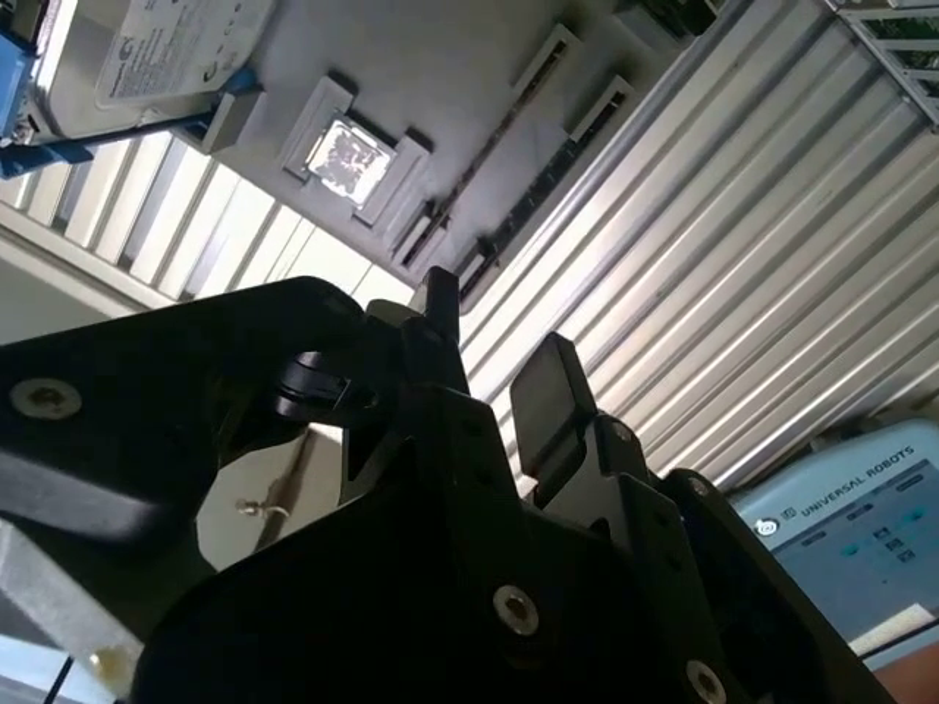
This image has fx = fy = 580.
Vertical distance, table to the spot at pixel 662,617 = 27.8 centimetres.
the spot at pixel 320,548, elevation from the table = 27.5 centimetres.
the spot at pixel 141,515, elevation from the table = 27.8 centimetres.
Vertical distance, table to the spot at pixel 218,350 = 24.9 centimetres.
